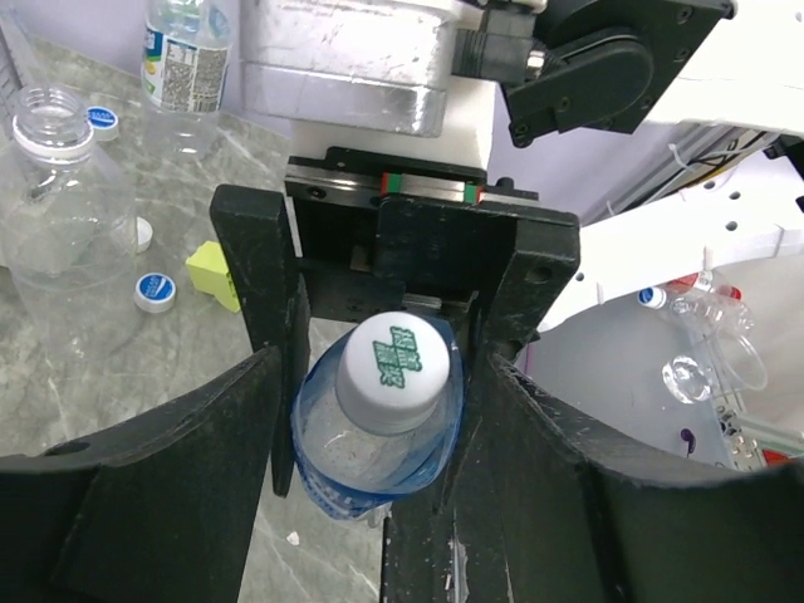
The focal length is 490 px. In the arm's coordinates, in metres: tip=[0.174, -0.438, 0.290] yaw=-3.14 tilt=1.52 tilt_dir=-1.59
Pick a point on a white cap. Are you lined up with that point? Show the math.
White cap: at (395, 361)
Spot straight below the gripper: (380, 363)
Gap right in the image ≈ -0.002 m
Gap up in the image ≈ -0.008 m
Image right, in the arm's axes = (cos(yaw), sin(yaw)) = (cos(-3.14), sin(-3.14)) = (-1.000, -0.002)
Image up, in the arm's axes = (-sin(yaw), cos(yaw)) = (0.002, -1.000)
Move = gap right * image right + gap up * image up = -0.002 * (-1.000, -0.002) + (-0.008) * (0.002, -1.000) = (0.002, 0.008) m
New position = tip + move = (0.174, -0.438) + (0.002, 0.008) = (0.176, -0.430) m
Distance to move = sqrt(0.002^2 + 0.008^2) = 0.008 m
Lined up (within 0.02 m)? 0.008 < 0.02, so yes
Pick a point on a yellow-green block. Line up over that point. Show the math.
Yellow-green block: at (207, 269)
Spot straight below the gripper: (380, 363)
Gap right in the image ≈ -0.066 m
Gap up in the image ≈ 0.186 m
Image right, in the arm's axes = (cos(yaw), sin(yaw)) = (cos(-3.14), sin(-3.14)) = (-1.000, -0.002)
Image up, in the arm's axes = (-sin(yaw), cos(yaw)) = (0.002, -1.000)
Move = gap right * image right + gap up * image up = -0.066 * (-1.000, -0.002) + 0.186 * (0.002, -1.000) = (0.066, -0.186) m
New position = tip + move = (0.174, -0.438) + (0.066, -0.186) = (0.240, -0.624) m
Distance to move = sqrt(0.066^2 + (-0.186)^2) = 0.197 m
Lined up already (within 0.02 m)? 0.197 >= 0.02, so no
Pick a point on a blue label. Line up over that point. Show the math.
Blue label: at (155, 285)
Spot straight below the gripper: (380, 363)
Gap right in the image ≈ -0.101 m
Gap up in the image ≈ 0.171 m
Image right, in the arm's axes = (cos(yaw), sin(yaw)) = (cos(-3.14), sin(-3.14)) = (-1.000, -0.002)
Image up, in the arm's axes = (-sin(yaw), cos(yaw)) = (0.002, -1.000)
Move = gap right * image right + gap up * image up = -0.101 * (-1.000, -0.002) + 0.171 * (0.002, -1.000) = (0.101, -0.171) m
New position = tip + move = (0.174, -0.438) + (0.101, -0.171) = (0.275, -0.609) m
Distance to move = sqrt(0.101^2 + (-0.171)^2) = 0.199 m
Lined up already (within 0.02 m)? 0.199 >= 0.02, so no
